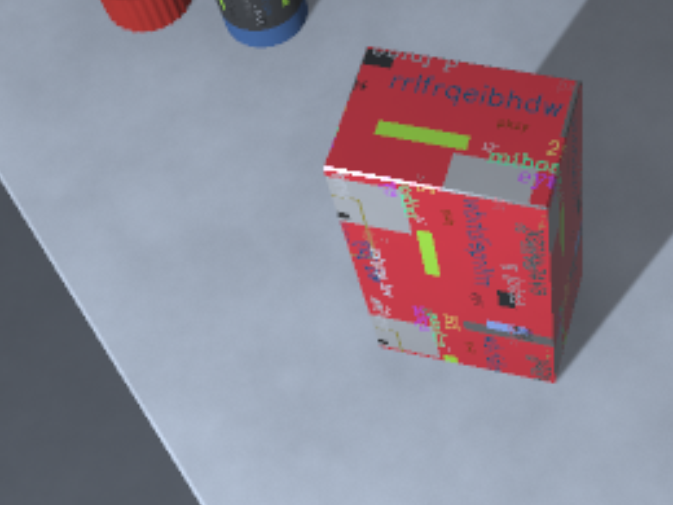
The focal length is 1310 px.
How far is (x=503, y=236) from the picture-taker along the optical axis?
52.5cm

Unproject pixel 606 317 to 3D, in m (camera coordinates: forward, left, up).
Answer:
(0.650, -0.137, -0.033)

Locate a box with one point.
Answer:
(462, 208)

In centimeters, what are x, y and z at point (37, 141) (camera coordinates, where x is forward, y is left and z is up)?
(76.4, 16.7, 6.2)

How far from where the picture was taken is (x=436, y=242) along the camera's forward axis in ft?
1.792

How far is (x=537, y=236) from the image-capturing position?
0.516 m

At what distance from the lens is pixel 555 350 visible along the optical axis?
611 mm

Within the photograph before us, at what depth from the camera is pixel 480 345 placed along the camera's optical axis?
62.4 cm

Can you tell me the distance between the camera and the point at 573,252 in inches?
23.85

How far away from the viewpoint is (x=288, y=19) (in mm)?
759

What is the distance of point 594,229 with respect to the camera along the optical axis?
2.220 ft
